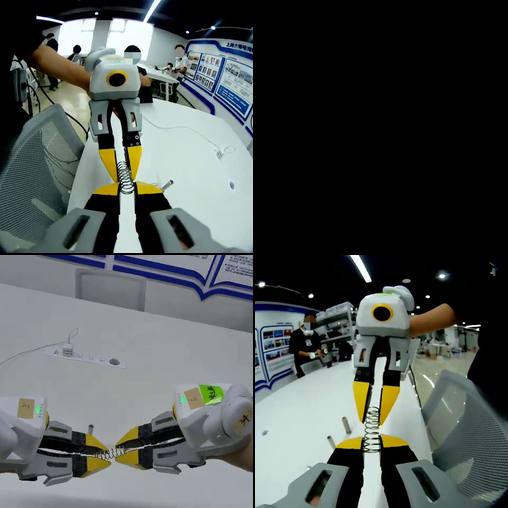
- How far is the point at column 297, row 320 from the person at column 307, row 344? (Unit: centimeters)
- 165.6 centimetres
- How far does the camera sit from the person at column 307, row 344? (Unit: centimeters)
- 123.5 centimetres
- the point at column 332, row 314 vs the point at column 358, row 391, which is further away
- the point at column 332, row 314
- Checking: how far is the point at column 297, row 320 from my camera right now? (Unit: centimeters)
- 191.0 centimetres
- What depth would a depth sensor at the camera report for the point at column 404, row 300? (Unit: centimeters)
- 12.7 centimetres
